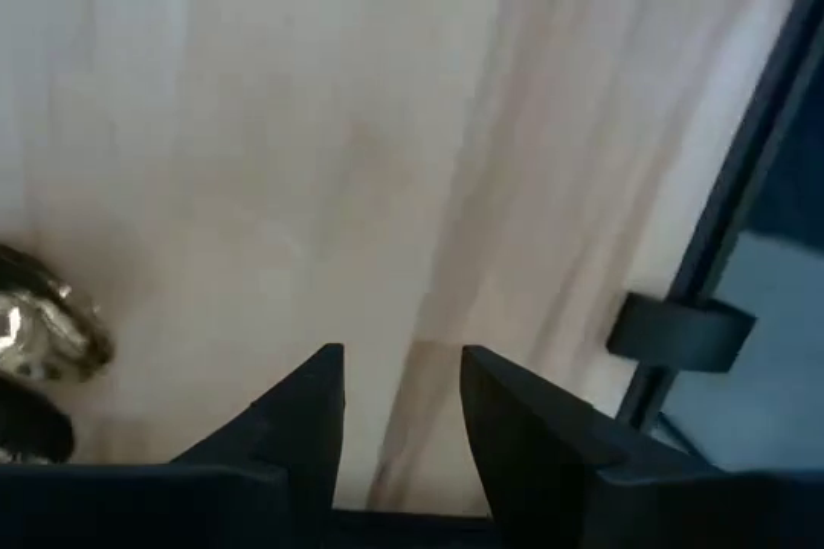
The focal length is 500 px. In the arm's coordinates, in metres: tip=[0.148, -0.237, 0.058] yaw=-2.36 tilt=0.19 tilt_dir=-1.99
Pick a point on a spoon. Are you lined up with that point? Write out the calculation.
Spoon: at (26, 317)
Where the gripper would land: (341, 284)
Error right in the image ≈ -0.100 m
Error up in the image ≈ -0.005 m
Image right, in the arm's axes = (cos(yaw), sin(yaw)) = (cos(-2.36), sin(-2.36)) = (-0.710, -0.704)
Image up, in the arm's axes = (-sin(yaw), cos(yaw)) = (0.704, -0.710)
Move = error right · image right + error up · image up = -0.100 · (-0.710, -0.704) + (-0.005) · (0.704, -0.710) = (0.067, 0.074) m
Target = tip + move = (0.148, -0.237) + (0.067, 0.074) = (0.215, -0.163) m
Length of the move = √(0.067² + 0.074²) = 0.100 m
Lined up (within 0.02 m)? 0.100 ≥ 0.02, so no
